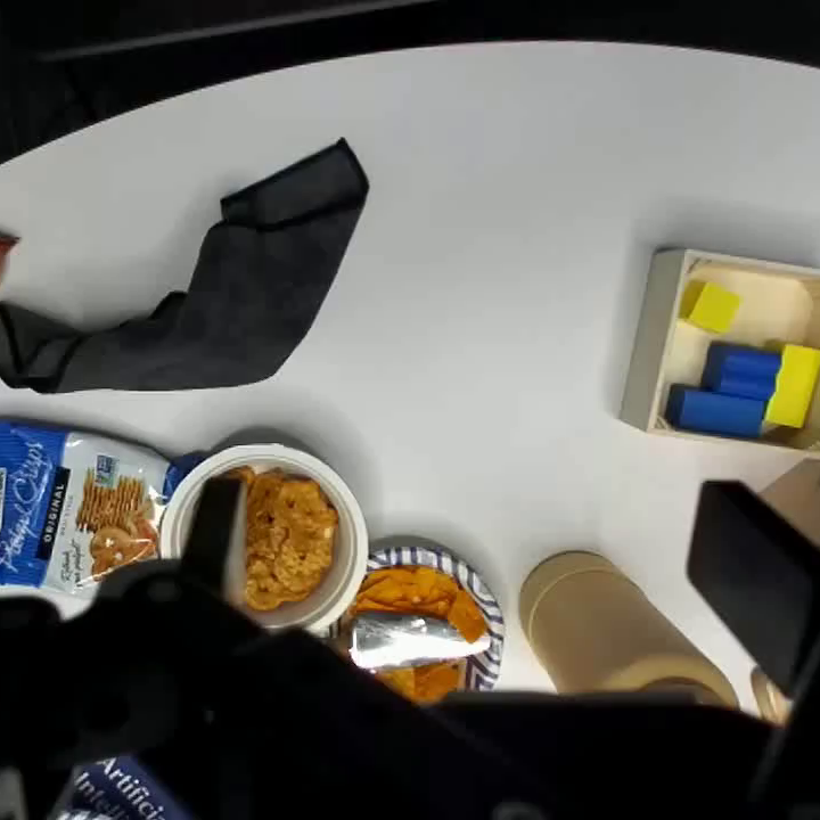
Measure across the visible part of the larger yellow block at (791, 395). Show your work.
Actual size ≈ 6.1 cm
Endpoints: (783, 426), (804, 347)
Size in the image = √((804 − 783)² + (426 − 347)²) = 82 px
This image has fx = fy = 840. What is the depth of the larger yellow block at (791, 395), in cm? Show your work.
Distance from the camera = focal length × actual size ÷ size in the image = 840 × 6.1 ÷ 82 = 62.5 cm
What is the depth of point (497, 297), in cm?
65.3
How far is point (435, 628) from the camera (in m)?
0.672
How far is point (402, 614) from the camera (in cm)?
67.7
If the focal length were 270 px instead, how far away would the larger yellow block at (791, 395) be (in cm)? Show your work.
Distance from the camera = focal length × actual size ÷ size in the image = 270 × 6.1 ÷ 82 = 20.1 cm
